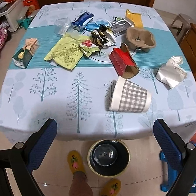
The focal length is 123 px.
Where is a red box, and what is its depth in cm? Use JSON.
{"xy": [123, 62], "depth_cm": 29.8}
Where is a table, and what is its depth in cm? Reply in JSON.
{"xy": [56, 91], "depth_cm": 30.1}
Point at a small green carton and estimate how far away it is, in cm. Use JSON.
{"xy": [25, 52], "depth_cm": 31.2}
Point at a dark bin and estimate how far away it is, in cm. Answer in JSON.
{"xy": [109, 157], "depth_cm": 77.9}
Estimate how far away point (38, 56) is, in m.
0.35
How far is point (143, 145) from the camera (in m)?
0.84
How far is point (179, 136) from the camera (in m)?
0.08
